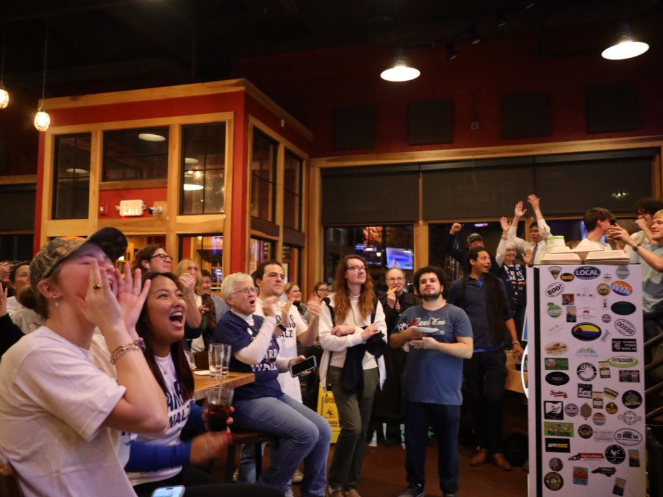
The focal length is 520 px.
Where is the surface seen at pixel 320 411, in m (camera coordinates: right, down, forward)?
(-0.10, 1.50, 4.81)

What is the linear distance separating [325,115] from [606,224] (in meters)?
6.13

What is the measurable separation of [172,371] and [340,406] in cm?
170

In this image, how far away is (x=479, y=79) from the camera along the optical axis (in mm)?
8684

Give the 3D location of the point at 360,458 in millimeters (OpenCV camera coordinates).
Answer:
(202, 1484, 3682)

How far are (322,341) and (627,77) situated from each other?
7167 mm

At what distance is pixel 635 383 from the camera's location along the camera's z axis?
10.5 ft

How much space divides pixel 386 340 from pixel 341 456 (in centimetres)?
88

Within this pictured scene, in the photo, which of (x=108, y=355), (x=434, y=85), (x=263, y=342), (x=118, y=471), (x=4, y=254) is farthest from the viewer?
(x=4, y=254)

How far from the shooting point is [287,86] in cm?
955

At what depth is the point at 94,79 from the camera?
9691 millimetres

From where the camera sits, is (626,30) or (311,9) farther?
(311,9)

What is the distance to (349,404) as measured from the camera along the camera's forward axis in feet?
11.7

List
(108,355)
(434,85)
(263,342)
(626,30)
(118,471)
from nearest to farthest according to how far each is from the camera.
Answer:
(118,471) → (108,355) → (263,342) → (626,30) → (434,85)

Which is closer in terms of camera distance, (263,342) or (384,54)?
(263,342)

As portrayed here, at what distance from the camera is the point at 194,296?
3944 mm

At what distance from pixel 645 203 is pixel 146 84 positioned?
833cm

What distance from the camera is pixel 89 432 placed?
1220 mm

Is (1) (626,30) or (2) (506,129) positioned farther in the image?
(2) (506,129)

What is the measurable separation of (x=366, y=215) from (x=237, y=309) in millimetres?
6139

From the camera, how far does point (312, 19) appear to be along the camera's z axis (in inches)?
342

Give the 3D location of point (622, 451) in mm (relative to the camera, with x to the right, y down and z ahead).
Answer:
(1779, 1238, 3172)

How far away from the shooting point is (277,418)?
2879mm
